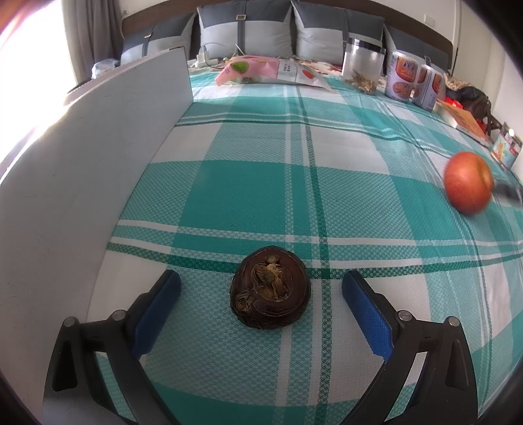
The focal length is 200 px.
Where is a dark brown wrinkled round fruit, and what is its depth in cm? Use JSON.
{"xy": [269, 283], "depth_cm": 8.9}
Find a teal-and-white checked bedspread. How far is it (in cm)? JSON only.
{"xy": [335, 179], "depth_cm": 15.6}
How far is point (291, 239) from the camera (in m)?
0.124
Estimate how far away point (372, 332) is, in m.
0.068
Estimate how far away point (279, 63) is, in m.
0.282
